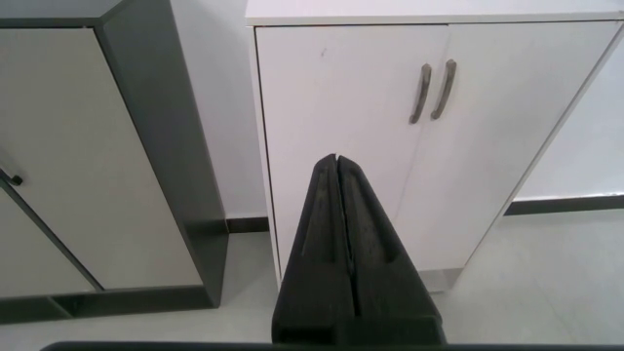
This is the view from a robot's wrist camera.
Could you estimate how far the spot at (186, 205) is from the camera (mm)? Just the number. 627
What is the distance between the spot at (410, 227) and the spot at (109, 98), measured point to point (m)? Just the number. 0.56
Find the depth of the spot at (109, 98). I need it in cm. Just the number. 41
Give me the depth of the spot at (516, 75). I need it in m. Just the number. 0.43
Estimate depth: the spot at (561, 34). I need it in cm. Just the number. 40
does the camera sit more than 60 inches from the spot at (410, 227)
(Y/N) N
